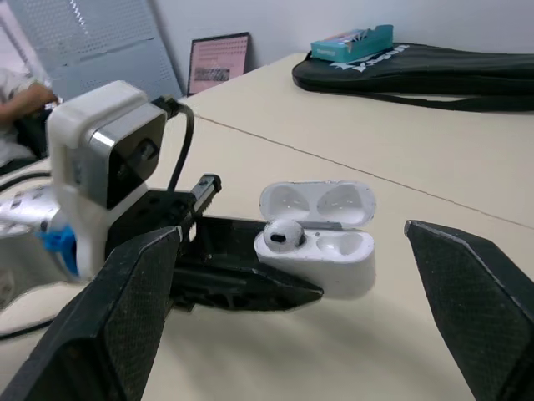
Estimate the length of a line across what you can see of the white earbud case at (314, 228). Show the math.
True size: about 4.2 cm
Edge pixels: (314, 283), (315, 182)
Apparent size = sqrt((315 - 314)^2 + (283 - 182)^2) = 101 px
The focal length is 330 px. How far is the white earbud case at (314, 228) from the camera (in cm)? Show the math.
Depth = focal length * true size / apparent size = 330 * 4.2 / 101 = 13.7 cm
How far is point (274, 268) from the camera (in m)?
0.137
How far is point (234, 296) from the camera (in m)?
0.139
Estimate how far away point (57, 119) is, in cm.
12.8
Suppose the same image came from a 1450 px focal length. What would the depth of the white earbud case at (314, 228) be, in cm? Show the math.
Depth = focal length * true size / apparent size = 1450 * 4.2 / 101 = 60.3 cm
